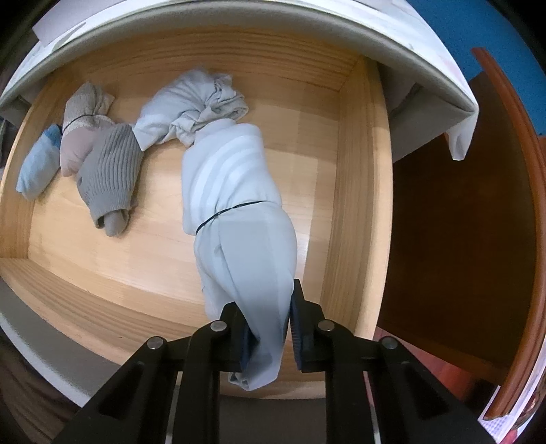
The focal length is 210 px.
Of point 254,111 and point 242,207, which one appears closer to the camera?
point 242,207

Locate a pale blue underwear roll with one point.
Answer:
[235, 205]

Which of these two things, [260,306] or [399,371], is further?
[260,306]

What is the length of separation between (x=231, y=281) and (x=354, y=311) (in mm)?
95

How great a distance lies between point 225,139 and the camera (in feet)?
0.37

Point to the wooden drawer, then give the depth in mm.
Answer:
[355,205], 159 mm

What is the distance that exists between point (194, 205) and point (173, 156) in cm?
11.6

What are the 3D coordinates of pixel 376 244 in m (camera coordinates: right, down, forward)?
(0.070, 0.008, 0.128)

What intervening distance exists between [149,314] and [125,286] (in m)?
0.04

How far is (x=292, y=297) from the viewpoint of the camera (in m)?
0.10

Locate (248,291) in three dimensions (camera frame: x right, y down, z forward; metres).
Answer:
(-0.011, 0.026, 0.089)

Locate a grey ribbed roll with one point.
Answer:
(109, 178)

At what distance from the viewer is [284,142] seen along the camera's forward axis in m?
0.20

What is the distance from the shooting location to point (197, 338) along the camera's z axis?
0.07 meters

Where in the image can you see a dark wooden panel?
(461, 239)

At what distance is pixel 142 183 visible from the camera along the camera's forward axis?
0.18 meters

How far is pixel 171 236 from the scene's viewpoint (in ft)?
0.61

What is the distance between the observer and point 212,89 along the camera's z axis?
0.16 meters

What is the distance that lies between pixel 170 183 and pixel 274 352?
178 millimetres

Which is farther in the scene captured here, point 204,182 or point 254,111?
point 254,111

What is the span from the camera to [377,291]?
0.406ft
